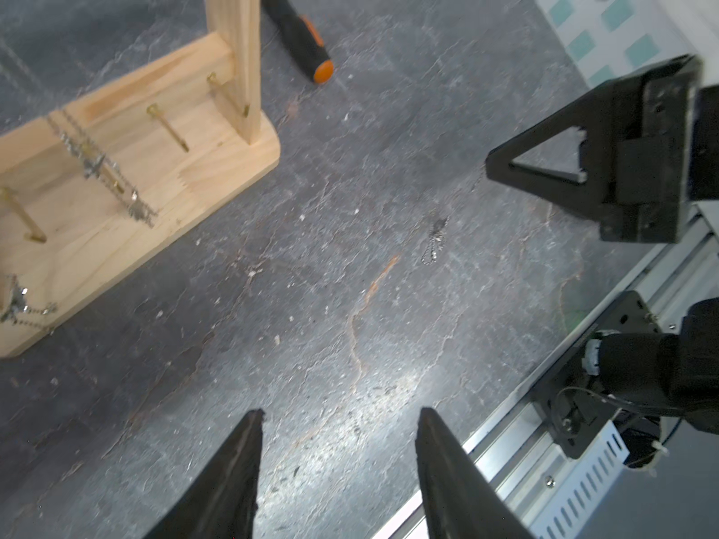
I'd like to know which is nearer the camera: the point at (x=375, y=331) or the point at (x=174, y=195).
[A] the point at (x=174, y=195)
[B] the point at (x=375, y=331)
A
Give me the depth of the point at (x=427, y=38).
[A] 52.0 cm
[B] 36.4 cm
B
Looking at this photo, what's the depth of the point at (x=304, y=81)?
[A] 45.8 cm
[B] 29.5 cm
[C] 19.0 cm
B
